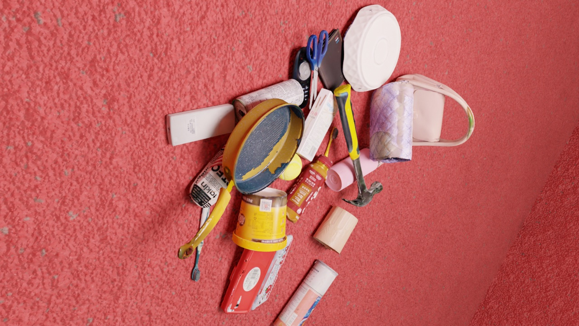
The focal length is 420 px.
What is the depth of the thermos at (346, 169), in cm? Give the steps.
Opposite edges: (325, 184), (369, 157)
Actual size parallel to the image plane ≈ 13.8 cm
Apparent size = sqrt((369 - 325)^2 + (184 - 157)^2) = 52 px
Depth = focal length * actual size / apparent size = 420 * 13.8 / 52 = 111.5 cm
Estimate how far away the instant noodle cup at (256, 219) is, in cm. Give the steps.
Opposite edges: (266, 187), (265, 251)
Actual size parallel to the image plane ≈ 13.7 cm
Apparent size = sqrt((266 - 265)^2 + (251 - 187)^2) = 64 px
Depth = focal length * actual size / apparent size = 420 * 13.7 / 64 = 89.9 cm
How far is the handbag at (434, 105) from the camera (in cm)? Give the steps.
Opposite edges: (396, 78), (470, 136)
Actual size parallel to the image plane ≈ 25.0 cm
Apparent size = sqrt((470 - 396)^2 + (136 - 78)^2) = 94 px
Depth = focal length * actual size / apparent size = 420 * 25.0 / 94 = 111.7 cm
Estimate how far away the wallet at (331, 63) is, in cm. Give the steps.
Opposite edges: (330, 31), (333, 90)
Actual size parallel to the image plane ≈ 13.5 cm
Apparent size = sqrt((333 - 330)^2 + (90 - 31)^2) = 59 px
Depth = focal length * actual size / apparent size = 420 * 13.5 / 59 = 96.1 cm
